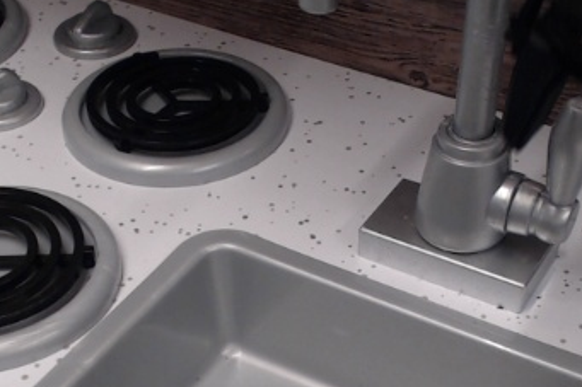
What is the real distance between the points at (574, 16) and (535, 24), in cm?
2.3
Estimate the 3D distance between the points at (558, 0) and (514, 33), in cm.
2.6
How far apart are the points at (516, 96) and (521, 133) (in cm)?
1.9
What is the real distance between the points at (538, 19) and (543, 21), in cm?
1.0
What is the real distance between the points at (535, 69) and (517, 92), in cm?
1.4
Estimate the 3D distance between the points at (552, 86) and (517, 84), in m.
0.023
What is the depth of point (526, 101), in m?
0.412
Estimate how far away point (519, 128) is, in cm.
42.4
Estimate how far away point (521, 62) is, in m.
0.401
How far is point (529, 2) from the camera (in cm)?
39.6
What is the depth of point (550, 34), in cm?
39.4
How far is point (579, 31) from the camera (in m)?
0.405
